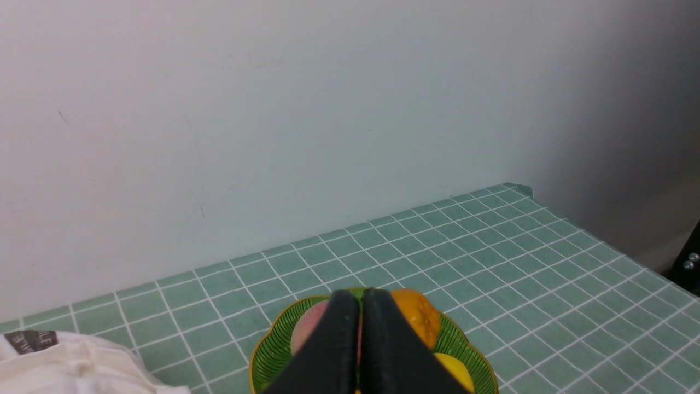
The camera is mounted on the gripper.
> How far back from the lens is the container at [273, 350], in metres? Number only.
0.511
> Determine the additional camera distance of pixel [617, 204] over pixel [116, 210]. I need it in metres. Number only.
0.873
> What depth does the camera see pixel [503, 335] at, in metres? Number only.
0.623
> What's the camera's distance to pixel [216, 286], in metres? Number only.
0.637
